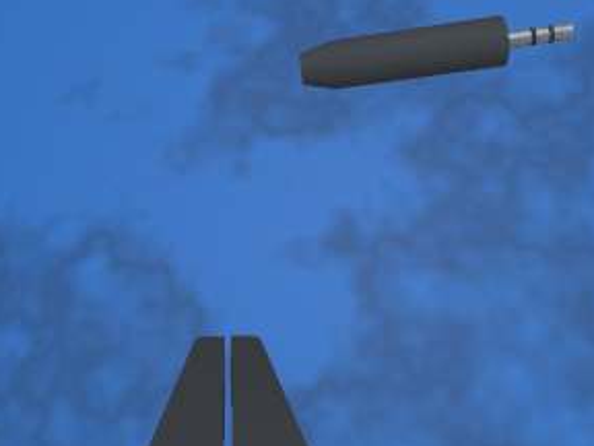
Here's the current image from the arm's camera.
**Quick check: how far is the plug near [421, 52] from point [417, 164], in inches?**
Just about 0.9 inches.

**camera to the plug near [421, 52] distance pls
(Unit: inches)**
I'd estimate 5.3 inches.

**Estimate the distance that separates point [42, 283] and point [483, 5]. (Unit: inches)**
It comes to 4.5 inches.

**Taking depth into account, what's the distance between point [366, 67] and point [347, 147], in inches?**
~0.7 inches

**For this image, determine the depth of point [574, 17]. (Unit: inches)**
Its depth is about 5.6 inches.

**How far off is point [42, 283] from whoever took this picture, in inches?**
Close to 5.4 inches.

